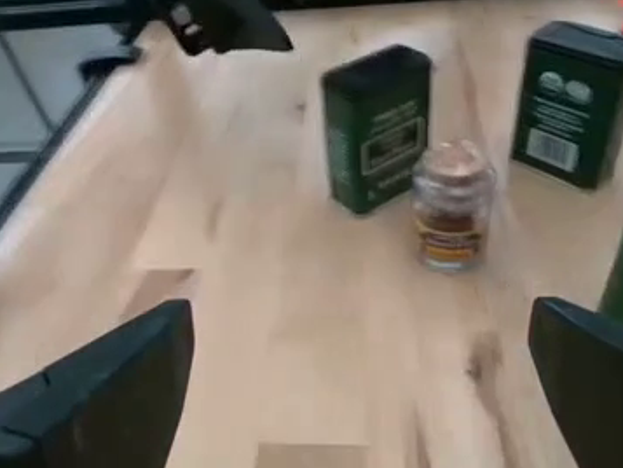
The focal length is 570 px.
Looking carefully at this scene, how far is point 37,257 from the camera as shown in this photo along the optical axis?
1.097ft

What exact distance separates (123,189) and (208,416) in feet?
0.631

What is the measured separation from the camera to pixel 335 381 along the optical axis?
0.826ft

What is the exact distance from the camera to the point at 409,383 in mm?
248

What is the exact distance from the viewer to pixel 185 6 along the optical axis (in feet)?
1.096

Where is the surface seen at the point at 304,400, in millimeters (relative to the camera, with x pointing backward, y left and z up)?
(-246, 3, -72)

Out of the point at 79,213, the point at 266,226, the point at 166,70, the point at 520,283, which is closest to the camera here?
the point at 520,283

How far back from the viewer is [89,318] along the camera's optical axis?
294 mm

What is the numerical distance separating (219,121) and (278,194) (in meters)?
0.112

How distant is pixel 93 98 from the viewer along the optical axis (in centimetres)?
48.9

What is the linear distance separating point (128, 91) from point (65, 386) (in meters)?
0.465

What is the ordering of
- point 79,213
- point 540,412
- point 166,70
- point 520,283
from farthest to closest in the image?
1. point 166,70
2. point 79,213
3. point 520,283
4. point 540,412

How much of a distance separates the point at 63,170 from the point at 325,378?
0.263m

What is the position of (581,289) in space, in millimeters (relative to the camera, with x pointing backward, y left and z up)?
(-279, -134, -27)

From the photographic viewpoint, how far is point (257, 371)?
260 millimetres

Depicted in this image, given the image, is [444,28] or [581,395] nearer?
[581,395]

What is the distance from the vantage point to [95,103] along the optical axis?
1.585ft

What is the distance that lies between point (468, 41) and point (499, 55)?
3.9 cm

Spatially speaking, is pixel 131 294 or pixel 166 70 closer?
pixel 131 294

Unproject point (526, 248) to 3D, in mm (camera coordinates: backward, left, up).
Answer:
(-304, -115, -8)

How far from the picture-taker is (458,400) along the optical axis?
0.784 feet

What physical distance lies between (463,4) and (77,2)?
41.7 cm

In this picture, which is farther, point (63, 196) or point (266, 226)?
point (63, 196)
